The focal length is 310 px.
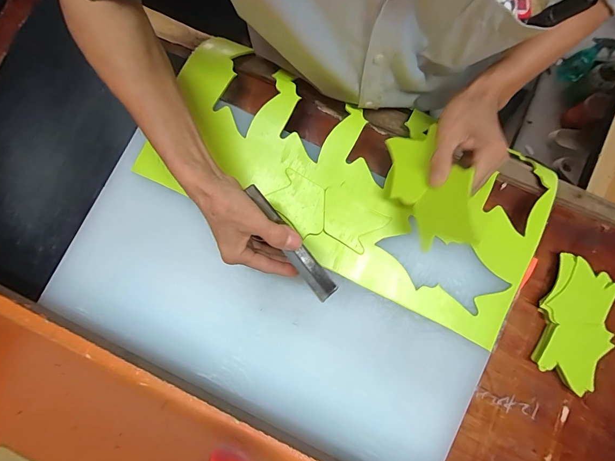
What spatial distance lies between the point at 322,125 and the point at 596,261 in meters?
0.462

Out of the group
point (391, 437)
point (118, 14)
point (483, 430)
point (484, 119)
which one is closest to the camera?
point (118, 14)

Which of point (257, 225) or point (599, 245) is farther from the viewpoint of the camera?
point (599, 245)

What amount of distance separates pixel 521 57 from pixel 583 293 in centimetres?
33.7

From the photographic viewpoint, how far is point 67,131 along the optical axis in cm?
53.7

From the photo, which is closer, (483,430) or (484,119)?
(484,119)

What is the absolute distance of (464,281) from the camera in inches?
16.99

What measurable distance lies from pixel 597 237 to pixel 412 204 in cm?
33.0

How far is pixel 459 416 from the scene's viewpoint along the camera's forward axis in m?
0.414

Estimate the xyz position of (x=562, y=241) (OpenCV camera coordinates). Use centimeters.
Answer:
(38.8, 1.7, 47.4)

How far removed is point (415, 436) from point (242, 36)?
1212 mm

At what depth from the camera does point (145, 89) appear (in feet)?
1.055

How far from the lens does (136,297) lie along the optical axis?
17.61 inches

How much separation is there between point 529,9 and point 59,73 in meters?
0.688

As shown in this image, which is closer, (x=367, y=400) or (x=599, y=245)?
(x=367, y=400)

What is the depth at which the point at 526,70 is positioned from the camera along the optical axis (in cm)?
34.7

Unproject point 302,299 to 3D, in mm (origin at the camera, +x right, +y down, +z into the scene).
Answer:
(-6, 96, 442)

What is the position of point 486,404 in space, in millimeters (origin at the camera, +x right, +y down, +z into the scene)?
(264, 255, 463)

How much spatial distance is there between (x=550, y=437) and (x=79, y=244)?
73.8 cm

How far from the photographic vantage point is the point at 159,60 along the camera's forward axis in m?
0.342

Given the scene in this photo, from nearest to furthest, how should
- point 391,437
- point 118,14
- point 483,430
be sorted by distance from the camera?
point 118,14, point 391,437, point 483,430

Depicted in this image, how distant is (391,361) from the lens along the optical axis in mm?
432

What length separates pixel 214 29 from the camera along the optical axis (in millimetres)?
1005
